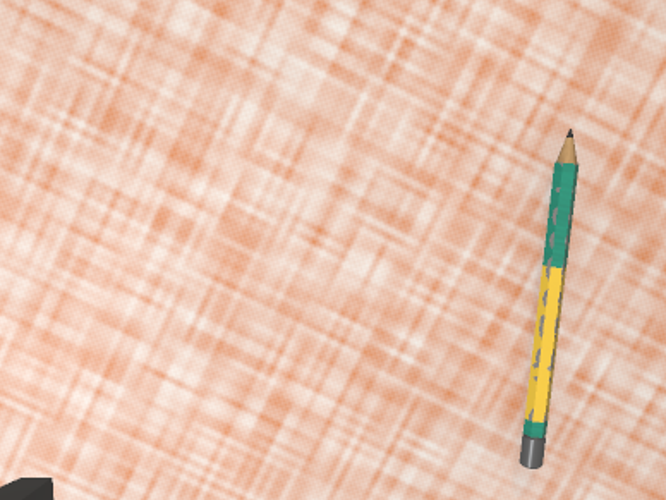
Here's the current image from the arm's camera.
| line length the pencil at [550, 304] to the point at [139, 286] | 6.1 inches |
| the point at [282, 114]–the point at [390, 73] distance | 1.7 inches |
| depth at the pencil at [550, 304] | 12.4 inches |
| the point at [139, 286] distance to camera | 13.0 inches |
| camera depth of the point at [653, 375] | 12.8 inches |
